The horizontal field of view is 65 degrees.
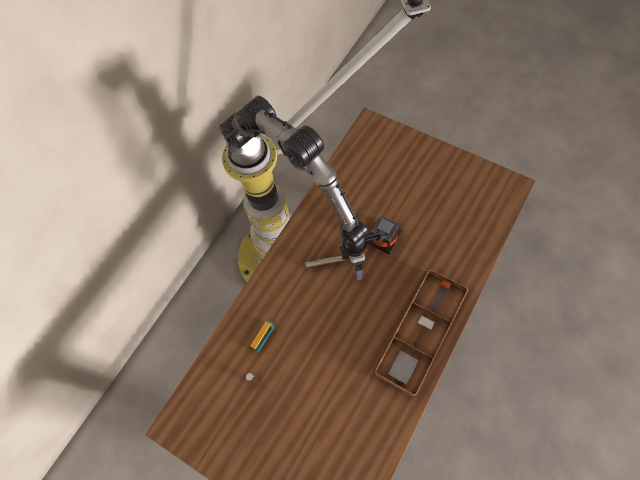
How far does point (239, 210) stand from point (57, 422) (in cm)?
119.9

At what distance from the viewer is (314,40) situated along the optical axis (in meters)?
2.434

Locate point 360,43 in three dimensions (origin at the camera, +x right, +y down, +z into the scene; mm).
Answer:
(235, -1141, 2913)

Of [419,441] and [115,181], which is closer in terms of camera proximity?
[115,181]

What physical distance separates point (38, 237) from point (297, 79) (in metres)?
1.463

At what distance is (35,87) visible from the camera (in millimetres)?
1218

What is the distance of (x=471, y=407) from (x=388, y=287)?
861 mm

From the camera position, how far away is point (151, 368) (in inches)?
87.37

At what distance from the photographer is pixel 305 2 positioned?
2189mm

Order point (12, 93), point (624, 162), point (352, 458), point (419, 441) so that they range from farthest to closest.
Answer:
point (624, 162) → point (419, 441) → point (352, 458) → point (12, 93)

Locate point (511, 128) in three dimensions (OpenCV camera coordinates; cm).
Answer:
(99.9, -58.1, 261.6)

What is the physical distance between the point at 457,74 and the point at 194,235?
168.4 centimetres

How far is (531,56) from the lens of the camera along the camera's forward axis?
2.800m

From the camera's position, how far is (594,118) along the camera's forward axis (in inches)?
102.78

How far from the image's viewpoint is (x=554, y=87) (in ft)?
8.876

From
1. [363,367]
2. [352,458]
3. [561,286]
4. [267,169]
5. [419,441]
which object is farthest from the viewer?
[561,286]

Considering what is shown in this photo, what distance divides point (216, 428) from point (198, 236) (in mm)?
1071

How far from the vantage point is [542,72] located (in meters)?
2.751

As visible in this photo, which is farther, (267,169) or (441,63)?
(441,63)

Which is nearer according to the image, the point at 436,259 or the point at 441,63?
the point at 436,259

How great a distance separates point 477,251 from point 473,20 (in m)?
1.928

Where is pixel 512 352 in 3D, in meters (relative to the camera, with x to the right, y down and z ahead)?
(0.827, 0.483, 2.155)

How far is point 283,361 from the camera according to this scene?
148.2cm
